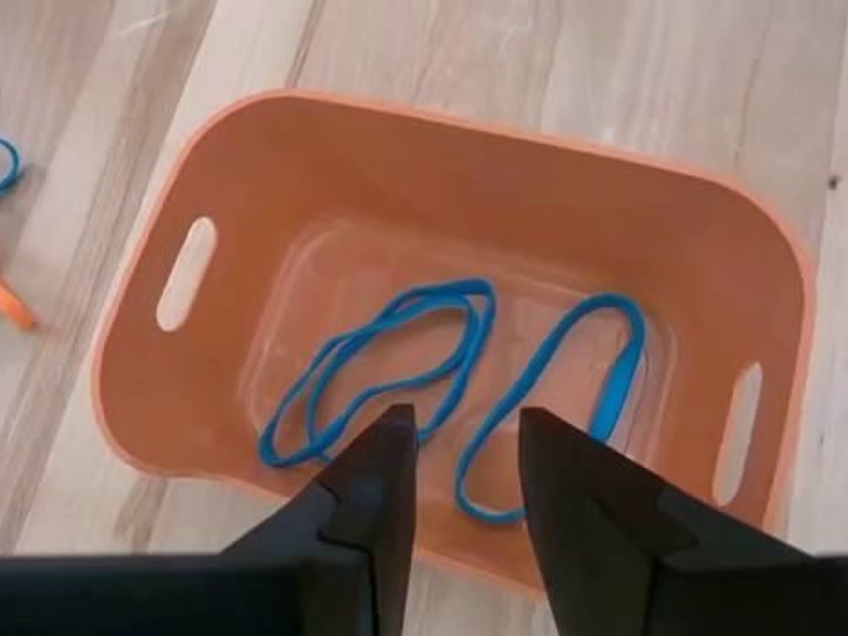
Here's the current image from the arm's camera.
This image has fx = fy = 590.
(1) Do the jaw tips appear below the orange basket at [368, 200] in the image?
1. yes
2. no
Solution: 1. yes
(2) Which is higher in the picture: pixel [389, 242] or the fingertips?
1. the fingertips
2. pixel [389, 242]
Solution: 2. pixel [389, 242]
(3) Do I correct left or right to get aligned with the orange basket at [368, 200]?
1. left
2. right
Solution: 1. left
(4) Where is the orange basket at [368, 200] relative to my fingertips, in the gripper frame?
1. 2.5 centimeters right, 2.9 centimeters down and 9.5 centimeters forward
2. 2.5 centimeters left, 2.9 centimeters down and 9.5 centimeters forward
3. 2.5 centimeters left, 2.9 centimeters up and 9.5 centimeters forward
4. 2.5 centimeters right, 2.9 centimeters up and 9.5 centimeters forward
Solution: 3. 2.5 centimeters left, 2.9 centimeters up and 9.5 centimeters forward
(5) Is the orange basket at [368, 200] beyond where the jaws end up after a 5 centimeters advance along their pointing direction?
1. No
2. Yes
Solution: 2. Yes
